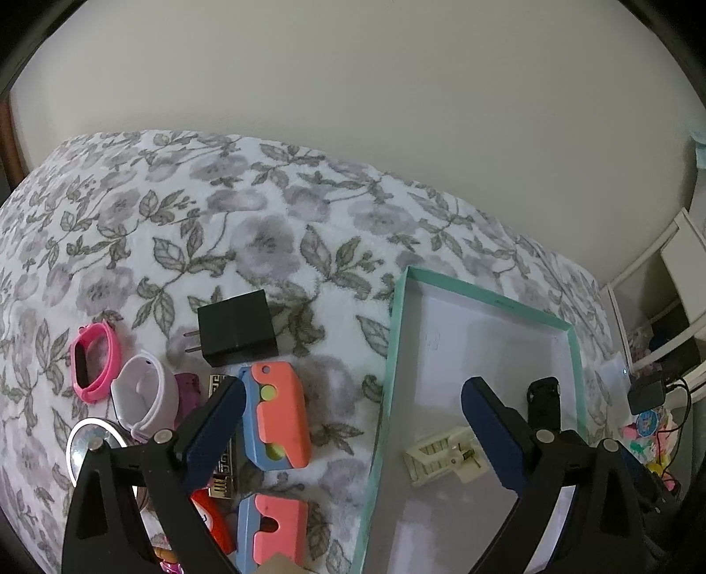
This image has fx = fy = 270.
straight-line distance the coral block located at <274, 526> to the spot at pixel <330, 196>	0.304 m
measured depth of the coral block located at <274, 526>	0.116 m
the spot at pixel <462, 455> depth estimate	0.136 m
